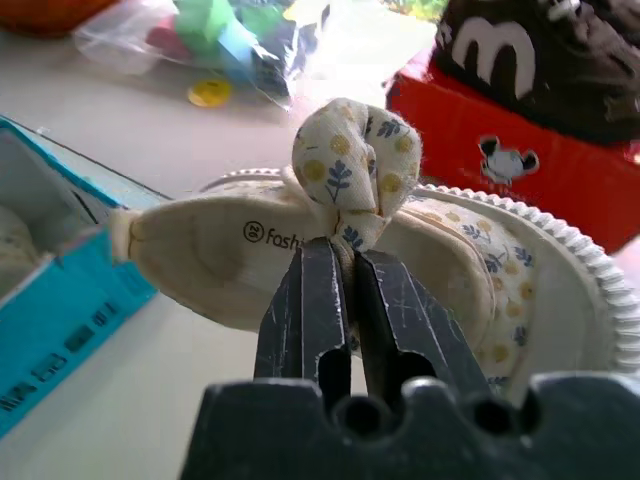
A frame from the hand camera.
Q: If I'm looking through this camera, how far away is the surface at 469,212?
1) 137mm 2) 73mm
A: 1
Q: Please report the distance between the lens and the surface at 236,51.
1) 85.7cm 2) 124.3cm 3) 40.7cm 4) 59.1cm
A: 3
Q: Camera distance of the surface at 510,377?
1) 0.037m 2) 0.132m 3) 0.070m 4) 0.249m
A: 2
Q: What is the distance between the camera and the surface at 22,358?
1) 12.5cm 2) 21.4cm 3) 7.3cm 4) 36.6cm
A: 2
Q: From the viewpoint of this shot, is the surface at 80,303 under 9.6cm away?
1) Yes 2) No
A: 2
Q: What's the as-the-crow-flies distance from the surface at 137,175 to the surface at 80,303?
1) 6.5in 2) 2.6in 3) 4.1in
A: 1
